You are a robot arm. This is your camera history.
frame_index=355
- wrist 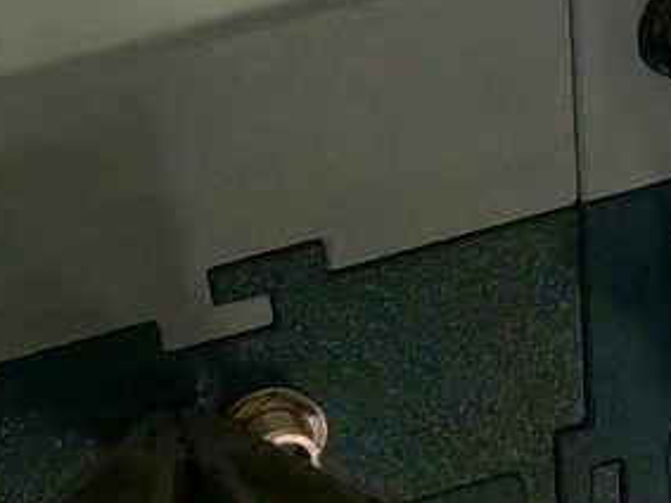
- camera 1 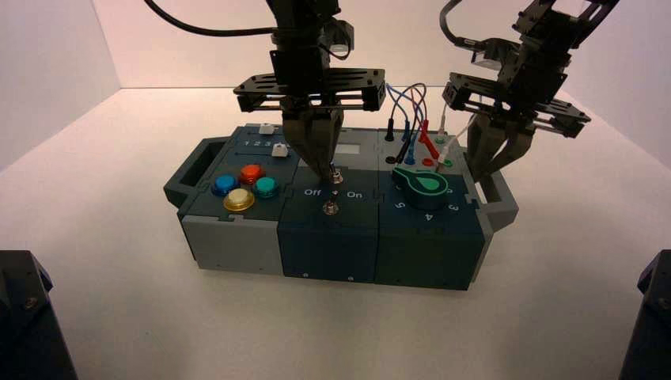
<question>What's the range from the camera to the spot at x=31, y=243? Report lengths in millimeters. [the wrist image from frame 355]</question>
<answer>128</answer>
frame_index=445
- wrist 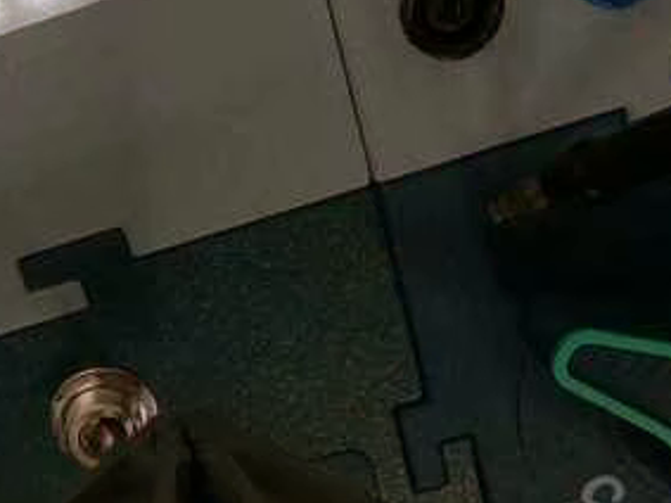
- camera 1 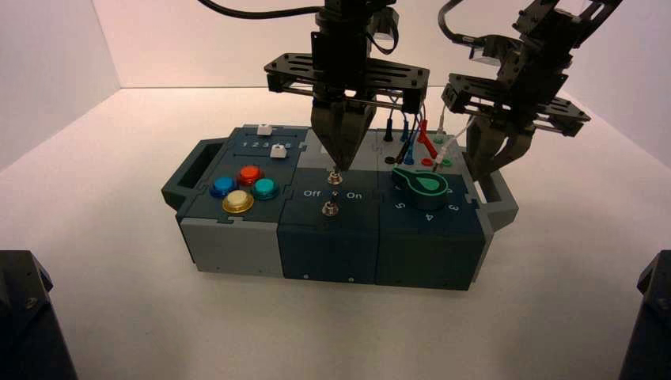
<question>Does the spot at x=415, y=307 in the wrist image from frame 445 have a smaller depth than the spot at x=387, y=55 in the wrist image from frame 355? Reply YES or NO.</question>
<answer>NO.</answer>
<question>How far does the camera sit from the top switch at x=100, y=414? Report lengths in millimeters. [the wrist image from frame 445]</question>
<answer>156</answer>
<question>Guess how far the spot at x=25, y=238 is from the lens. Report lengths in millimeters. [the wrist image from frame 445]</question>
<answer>146</answer>
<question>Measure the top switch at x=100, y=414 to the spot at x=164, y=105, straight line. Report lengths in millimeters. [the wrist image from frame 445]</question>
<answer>49</answer>
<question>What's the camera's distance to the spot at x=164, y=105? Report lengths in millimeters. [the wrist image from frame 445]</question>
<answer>144</answer>
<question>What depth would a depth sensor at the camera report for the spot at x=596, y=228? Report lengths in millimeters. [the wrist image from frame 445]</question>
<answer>164</answer>
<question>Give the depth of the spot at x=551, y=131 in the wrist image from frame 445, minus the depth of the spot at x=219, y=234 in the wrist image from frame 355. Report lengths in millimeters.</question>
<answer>21</answer>
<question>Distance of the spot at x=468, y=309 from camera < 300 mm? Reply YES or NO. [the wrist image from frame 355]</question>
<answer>YES.</answer>
